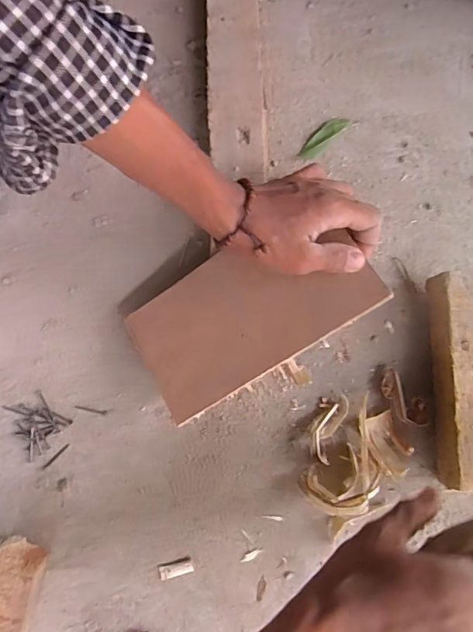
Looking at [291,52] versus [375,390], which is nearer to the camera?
[375,390]

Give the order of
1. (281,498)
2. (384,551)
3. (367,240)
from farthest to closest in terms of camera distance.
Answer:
(281,498) > (367,240) > (384,551)

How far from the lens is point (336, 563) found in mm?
295

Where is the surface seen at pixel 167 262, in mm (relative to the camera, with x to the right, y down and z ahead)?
(-69, -54, 452)

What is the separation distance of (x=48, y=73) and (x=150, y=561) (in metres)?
0.385

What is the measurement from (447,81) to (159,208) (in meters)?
0.346

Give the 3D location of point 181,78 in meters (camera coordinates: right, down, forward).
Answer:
(-0.059, -0.257, 0.489)

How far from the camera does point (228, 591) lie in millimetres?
404

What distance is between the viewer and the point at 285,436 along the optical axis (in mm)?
429

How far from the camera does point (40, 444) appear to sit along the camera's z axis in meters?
0.419

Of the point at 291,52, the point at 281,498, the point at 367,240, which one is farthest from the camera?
the point at 291,52

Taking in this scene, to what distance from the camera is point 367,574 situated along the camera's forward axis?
279mm

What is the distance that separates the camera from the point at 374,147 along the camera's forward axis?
1.586 ft

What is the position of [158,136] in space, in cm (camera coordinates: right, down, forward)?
(-5.1, -11.7, 29.3)

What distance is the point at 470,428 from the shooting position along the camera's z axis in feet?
1.289

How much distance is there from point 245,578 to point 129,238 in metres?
0.338

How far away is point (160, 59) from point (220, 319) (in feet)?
1.012

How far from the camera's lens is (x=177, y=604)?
39.9cm

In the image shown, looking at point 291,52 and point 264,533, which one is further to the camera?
point 291,52

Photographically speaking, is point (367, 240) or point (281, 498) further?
point (281, 498)

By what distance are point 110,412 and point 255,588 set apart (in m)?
0.205

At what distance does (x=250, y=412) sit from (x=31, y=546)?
8.80 inches

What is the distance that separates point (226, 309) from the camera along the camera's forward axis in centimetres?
39.5
